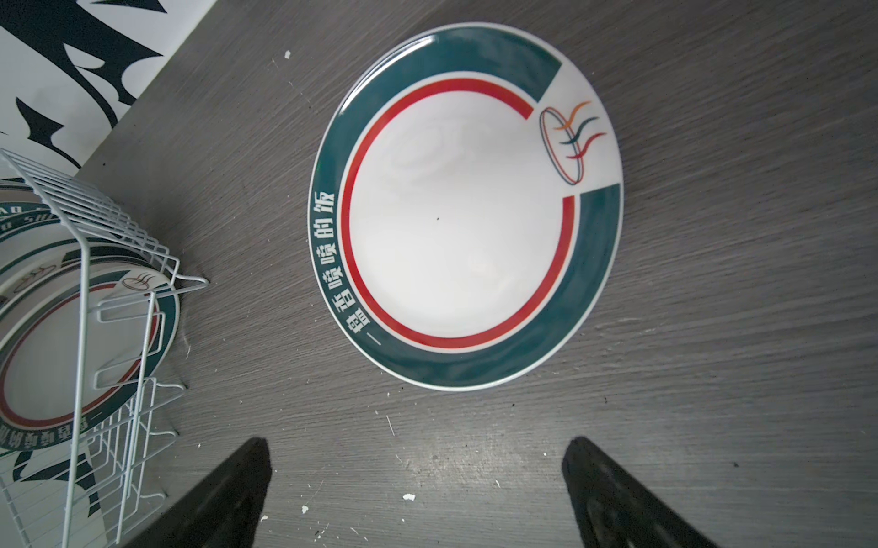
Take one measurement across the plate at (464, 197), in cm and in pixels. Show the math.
True size ≈ 20.1 cm
Opposite edges: (309, 206), (622, 206)
Size in the image = 622 − 309 = 313 px
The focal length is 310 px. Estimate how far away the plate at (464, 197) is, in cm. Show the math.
Depth = focal length × true size / size in the image = 310 × 20.1 / 313 = 19.9 cm
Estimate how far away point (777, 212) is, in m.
0.149
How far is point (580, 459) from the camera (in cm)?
8.7
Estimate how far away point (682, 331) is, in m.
0.168
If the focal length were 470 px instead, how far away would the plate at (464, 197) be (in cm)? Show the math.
Depth = focal length × true size / size in the image = 470 × 20.1 / 313 = 30.2 cm
